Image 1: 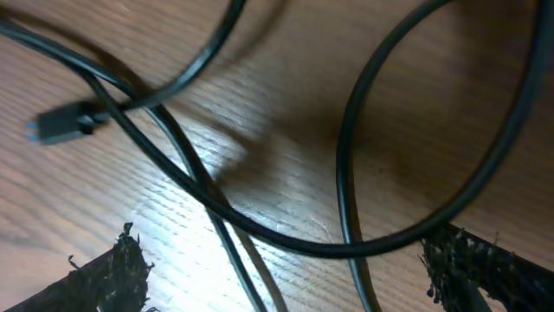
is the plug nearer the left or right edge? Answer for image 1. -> Left
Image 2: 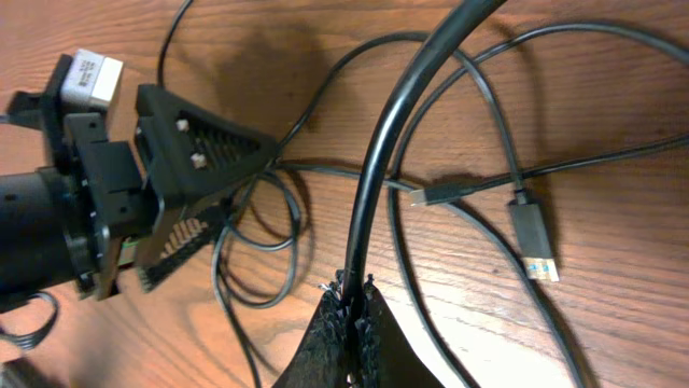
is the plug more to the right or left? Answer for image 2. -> Right
